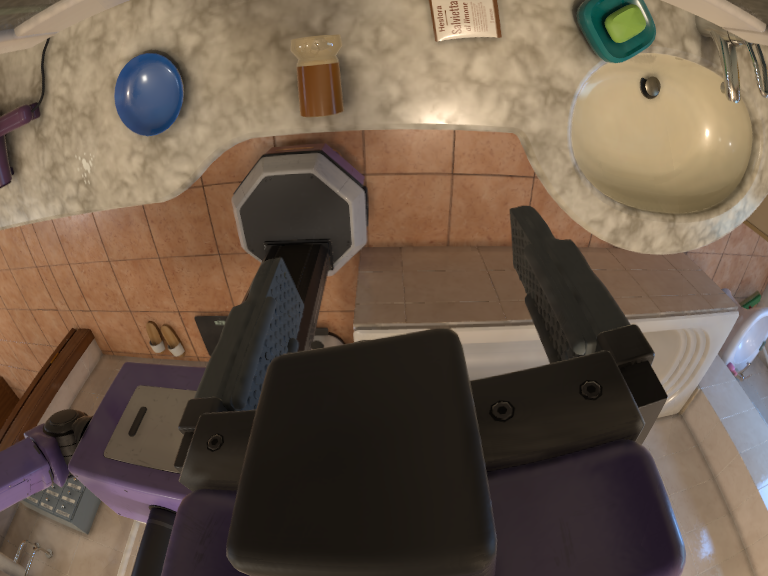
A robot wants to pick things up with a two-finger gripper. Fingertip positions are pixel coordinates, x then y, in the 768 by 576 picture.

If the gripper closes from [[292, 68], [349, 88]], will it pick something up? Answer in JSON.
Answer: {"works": true}

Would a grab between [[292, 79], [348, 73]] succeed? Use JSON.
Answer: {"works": true}

